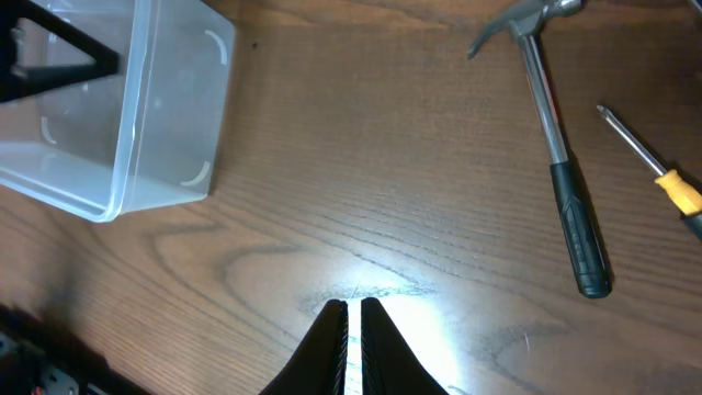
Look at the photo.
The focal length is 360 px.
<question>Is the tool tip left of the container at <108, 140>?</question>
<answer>Nope</answer>
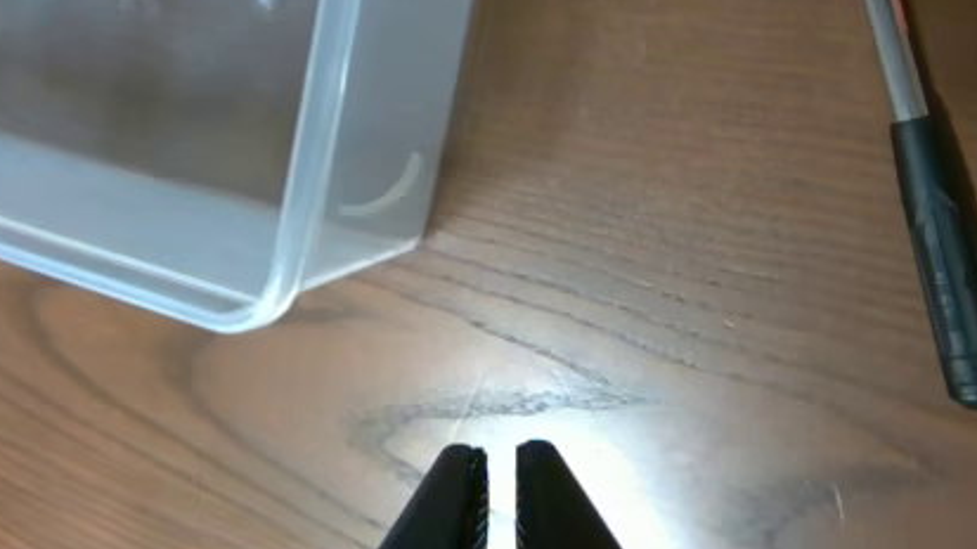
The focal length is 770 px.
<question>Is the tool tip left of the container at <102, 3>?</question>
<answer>Nope</answer>
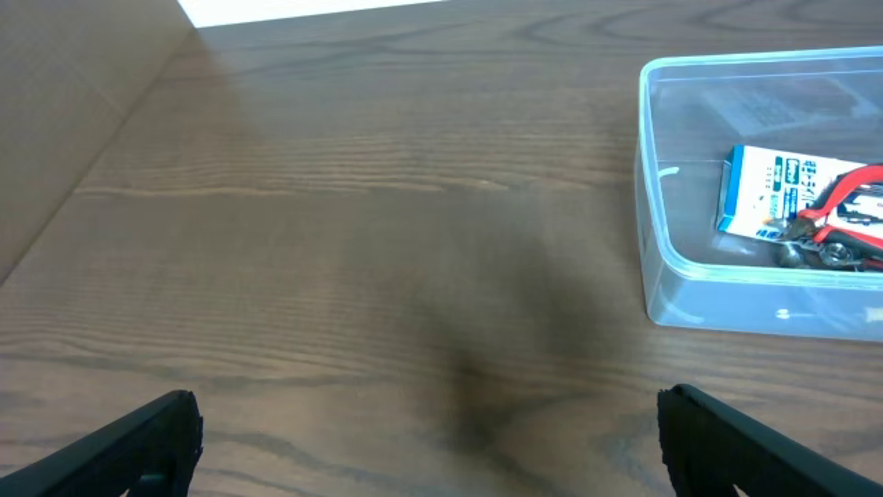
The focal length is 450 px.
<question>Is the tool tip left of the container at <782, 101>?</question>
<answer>Yep</answer>
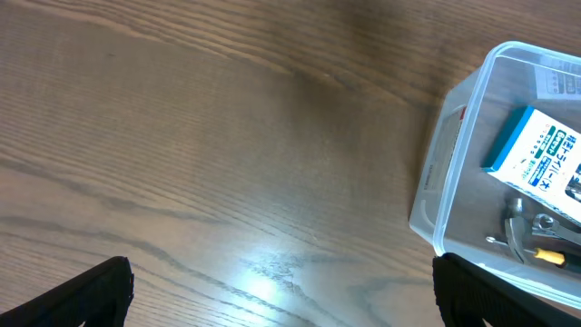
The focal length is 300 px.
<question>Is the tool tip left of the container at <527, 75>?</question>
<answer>Yep</answer>
